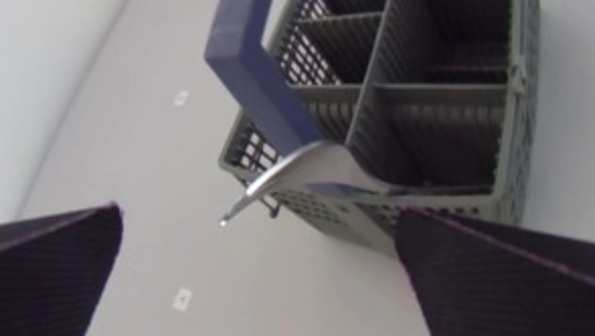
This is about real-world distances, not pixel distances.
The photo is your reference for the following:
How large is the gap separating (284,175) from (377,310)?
0.16m

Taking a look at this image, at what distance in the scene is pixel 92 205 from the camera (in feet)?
1.64

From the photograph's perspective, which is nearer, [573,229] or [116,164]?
[573,229]

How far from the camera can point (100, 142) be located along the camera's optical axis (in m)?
0.55

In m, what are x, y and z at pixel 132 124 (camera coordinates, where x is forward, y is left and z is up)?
(0.530, 0.200, 0.050)

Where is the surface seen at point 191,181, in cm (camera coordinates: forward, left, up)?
(43.2, 10.1, -1.4)

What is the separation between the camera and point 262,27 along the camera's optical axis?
142mm

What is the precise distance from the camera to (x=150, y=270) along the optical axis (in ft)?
1.33

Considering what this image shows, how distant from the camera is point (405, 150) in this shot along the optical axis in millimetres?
256

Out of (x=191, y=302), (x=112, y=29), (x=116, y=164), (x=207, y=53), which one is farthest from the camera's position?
(x=112, y=29)

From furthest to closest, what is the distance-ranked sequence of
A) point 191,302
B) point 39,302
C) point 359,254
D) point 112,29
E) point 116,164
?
1. point 112,29
2. point 116,164
3. point 191,302
4. point 359,254
5. point 39,302

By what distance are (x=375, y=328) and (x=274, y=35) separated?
0.20 meters

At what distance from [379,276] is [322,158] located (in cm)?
15.6

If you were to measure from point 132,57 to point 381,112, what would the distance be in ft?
1.59

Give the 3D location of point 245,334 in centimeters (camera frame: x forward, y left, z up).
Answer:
(32.6, 3.6, -12.6)

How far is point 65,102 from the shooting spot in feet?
2.15

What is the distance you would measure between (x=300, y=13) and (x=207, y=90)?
8.69 inches

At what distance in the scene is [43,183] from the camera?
0.59m

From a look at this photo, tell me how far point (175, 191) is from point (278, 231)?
13.4cm

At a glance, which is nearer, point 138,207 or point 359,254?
point 359,254

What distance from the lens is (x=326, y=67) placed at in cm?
31.1

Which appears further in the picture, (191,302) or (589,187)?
(191,302)

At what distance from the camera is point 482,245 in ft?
0.25
